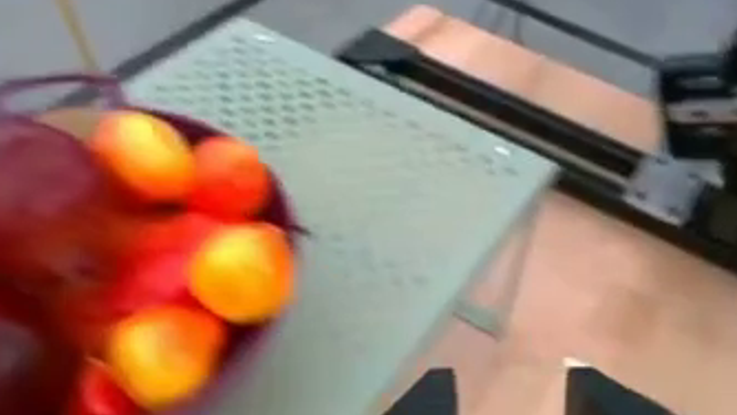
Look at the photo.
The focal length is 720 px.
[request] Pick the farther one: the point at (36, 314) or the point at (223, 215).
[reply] point at (223, 215)
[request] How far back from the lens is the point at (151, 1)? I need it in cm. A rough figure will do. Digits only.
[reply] 238
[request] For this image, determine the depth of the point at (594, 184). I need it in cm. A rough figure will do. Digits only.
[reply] 59
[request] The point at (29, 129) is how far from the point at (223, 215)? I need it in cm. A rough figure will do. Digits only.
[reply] 7
